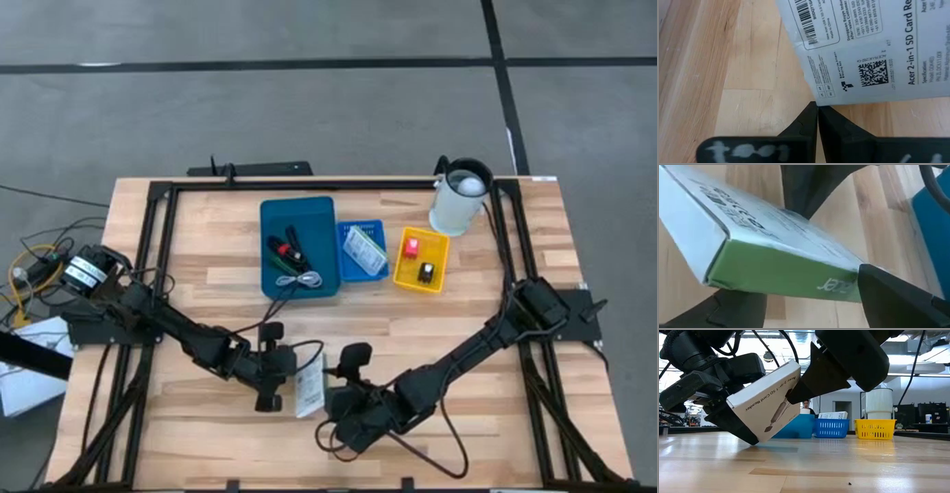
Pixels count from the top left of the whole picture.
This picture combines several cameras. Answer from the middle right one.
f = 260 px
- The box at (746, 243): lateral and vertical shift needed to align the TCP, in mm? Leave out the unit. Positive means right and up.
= [-22, 29]
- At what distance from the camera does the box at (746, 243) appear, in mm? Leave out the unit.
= 66
